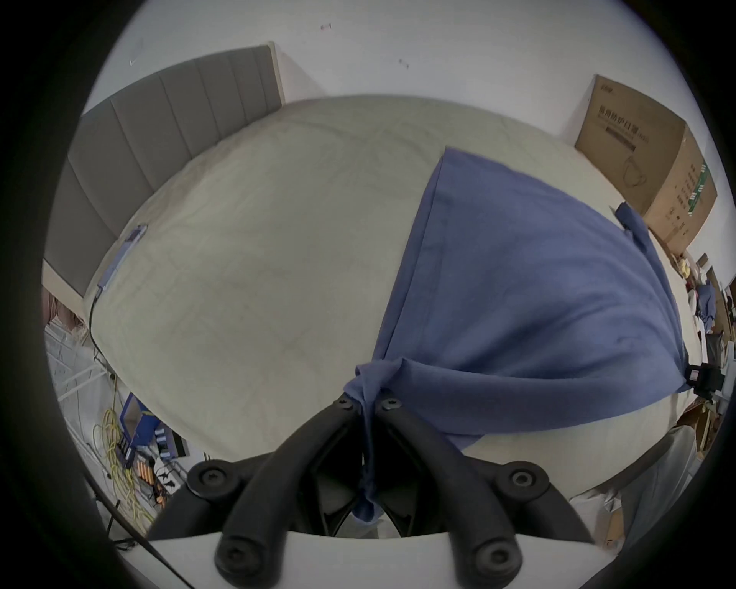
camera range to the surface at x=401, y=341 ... 14.4 centimeters
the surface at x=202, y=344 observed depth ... 14.1 centimeters
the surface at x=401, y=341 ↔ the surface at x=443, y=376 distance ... 3.9 centimeters
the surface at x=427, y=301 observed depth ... 15.8 centimeters
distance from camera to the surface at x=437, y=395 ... 11.3 centimeters
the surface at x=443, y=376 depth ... 11.5 centimeters
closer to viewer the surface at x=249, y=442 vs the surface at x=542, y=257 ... The surface at x=249, y=442
